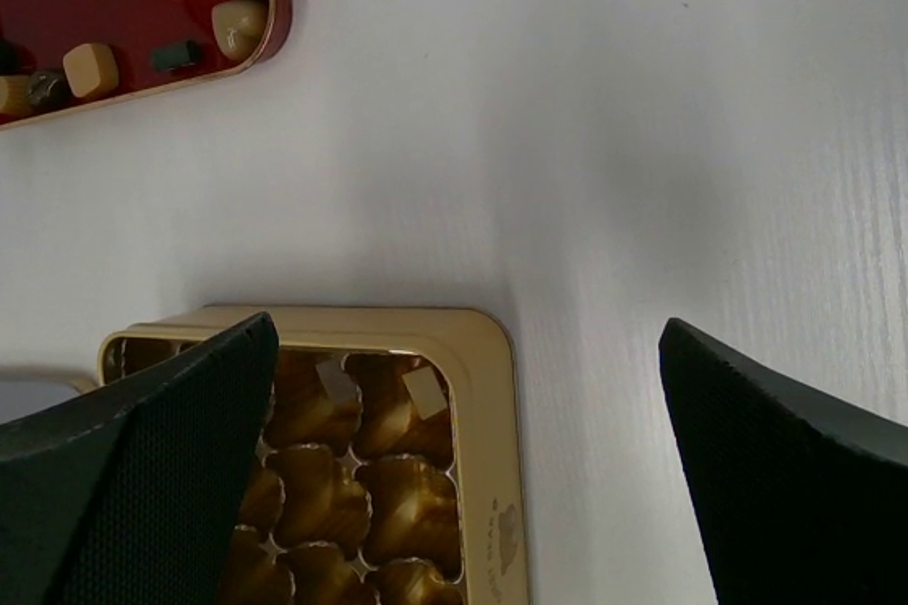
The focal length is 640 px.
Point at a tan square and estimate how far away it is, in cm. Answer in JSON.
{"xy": [91, 68], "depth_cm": 31.8}
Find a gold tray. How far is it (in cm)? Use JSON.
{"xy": [380, 536], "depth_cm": 25.4}
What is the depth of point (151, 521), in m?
0.093
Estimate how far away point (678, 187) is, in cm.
23.1
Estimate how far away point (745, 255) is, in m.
0.226
